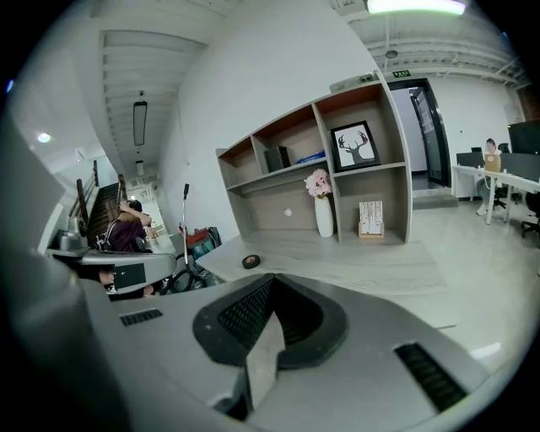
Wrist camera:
[request] Work out how much farther the spot at pixel (224, 149) lies from the camera than the spot at pixel (291, 137) does. Answer in a sentence.
[reply] The difference in camera distance, the spot at pixel (224, 149) minus the spot at pixel (291, 137), is 18.4 cm.
[request] Please report the distance between the lens and the spot at pixel (348, 263). Answer in a sentence.
[reply] From the lens, the spot at pixel (348, 263) is about 35.6 cm away.
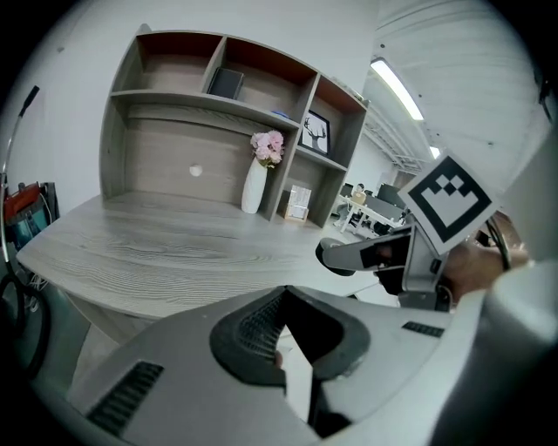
[request] Work out how much farther the spot at pixel (375, 191) lies from the camera than the spot at pixel (295, 259) does. Answer in a sentence.
[reply] The difference in camera distance, the spot at pixel (375, 191) minus the spot at pixel (295, 259), is 367.1 cm.
[request] Please report the distance between the lens and the spot at pixel (374, 143). Answer in a sentence.
[reply] From the lens, the spot at pixel (374, 143) is about 316.6 cm away.
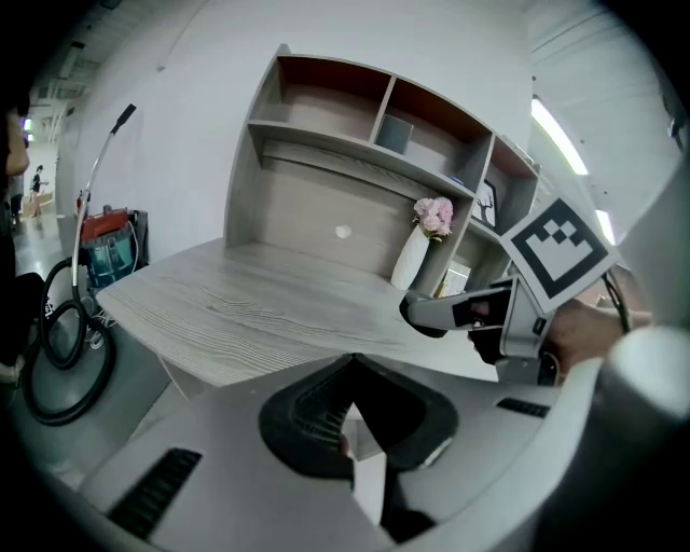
[request] Work out how much farther the spot at pixel (275, 268) lies from the camera than the spot at pixel (262, 383) does. Answer in a sentence.
[reply] The difference in camera distance, the spot at pixel (275, 268) minus the spot at pixel (262, 383), is 31.3 cm.
[request] Please report the distance between the lens and the spot at pixel (409, 390). Answer in a sentence.
[reply] From the lens, the spot at pixel (409, 390) is about 6.0 cm away.
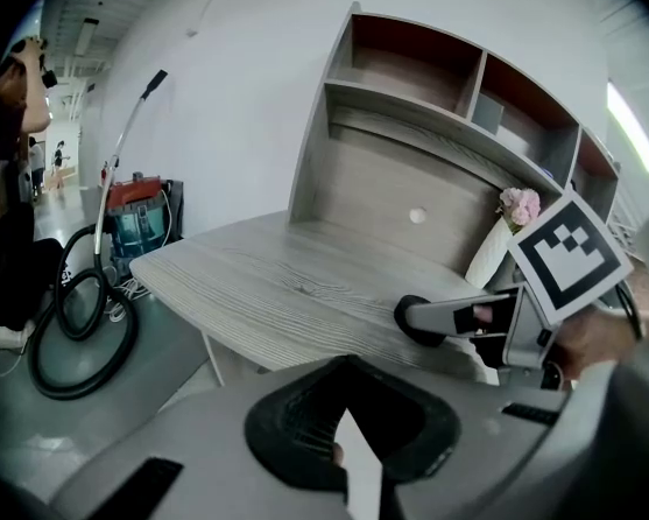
[request] Work out how much farther the spot at pixel (242, 224) lies from the camera than the spot at pixel (434, 356) does. Answer in a sentence.
[reply] The difference in camera distance, the spot at pixel (242, 224) minus the spot at pixel (434, 356), is 19.8 cm.
[request] Please report the distance between the lens and the spot at pixel (228, 149). Answer in a sentence.
[reply] From the lens, the spot at pixel (228, 149) is about 62.1 cm away.
